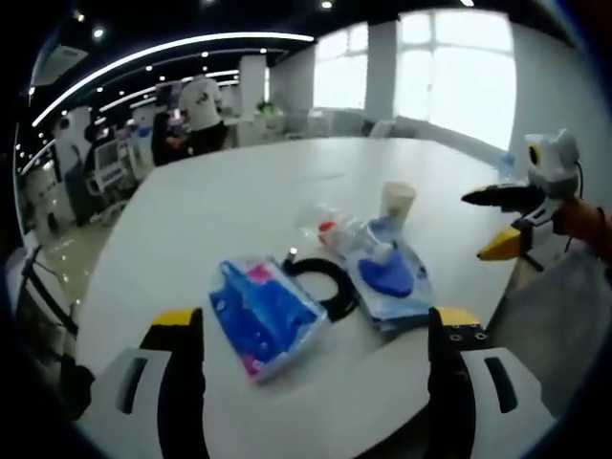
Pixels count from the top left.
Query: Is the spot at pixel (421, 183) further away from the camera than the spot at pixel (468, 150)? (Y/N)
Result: N
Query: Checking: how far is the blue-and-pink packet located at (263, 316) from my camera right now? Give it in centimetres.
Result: around 17.6 centimeters
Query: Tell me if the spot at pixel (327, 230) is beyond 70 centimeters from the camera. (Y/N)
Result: N
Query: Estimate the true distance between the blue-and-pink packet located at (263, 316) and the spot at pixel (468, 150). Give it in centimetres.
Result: around 248.6 centimeters
